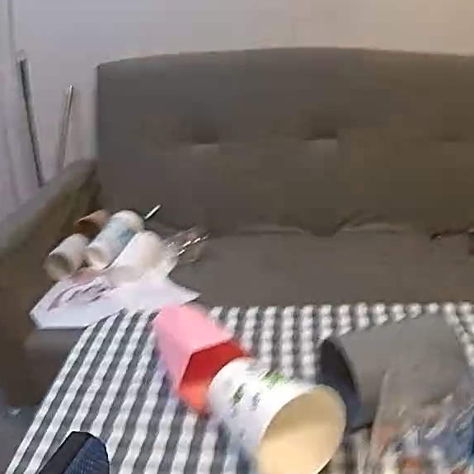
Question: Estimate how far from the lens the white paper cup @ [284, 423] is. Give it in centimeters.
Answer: Around 32.7 centimeters

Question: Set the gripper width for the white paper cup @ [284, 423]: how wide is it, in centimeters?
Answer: Around 6.1 centimeters

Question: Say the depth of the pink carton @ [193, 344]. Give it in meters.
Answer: Around 0.372 meters

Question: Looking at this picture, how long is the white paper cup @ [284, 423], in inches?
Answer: Around 3.8 inches

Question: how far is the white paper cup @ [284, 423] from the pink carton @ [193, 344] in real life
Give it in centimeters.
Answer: Around 9.6 centimeters

